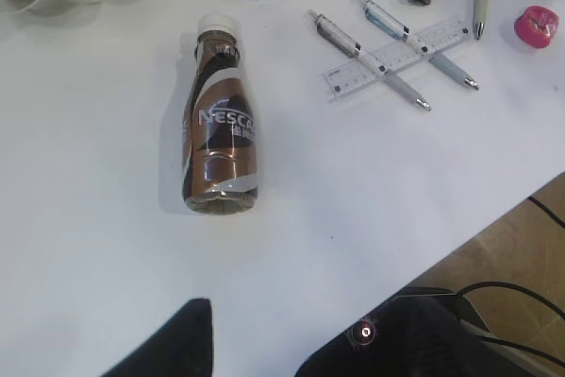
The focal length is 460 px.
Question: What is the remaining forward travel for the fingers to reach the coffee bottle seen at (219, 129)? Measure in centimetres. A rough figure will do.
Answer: 24

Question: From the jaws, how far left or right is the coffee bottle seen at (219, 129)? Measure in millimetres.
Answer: left: 67

